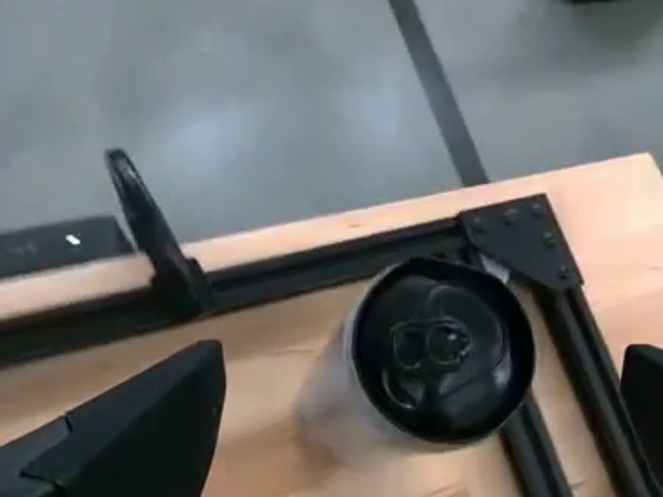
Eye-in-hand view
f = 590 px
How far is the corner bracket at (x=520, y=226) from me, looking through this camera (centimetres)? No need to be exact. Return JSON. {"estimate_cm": 34}
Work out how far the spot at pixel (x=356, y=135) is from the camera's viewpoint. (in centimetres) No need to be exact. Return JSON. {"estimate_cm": 138}
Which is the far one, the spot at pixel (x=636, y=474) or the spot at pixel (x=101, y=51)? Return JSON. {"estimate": "spot at pixel (x=101, y=51)"}
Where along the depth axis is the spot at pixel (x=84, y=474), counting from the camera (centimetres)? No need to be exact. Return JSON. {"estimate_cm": 6}
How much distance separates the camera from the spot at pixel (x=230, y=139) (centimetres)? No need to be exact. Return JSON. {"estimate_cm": 133}
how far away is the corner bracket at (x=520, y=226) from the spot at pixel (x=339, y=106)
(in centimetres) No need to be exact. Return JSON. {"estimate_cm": 111}
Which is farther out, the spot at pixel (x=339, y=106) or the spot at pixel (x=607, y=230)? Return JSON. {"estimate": "spot at pixel (x=339, y=106)"}
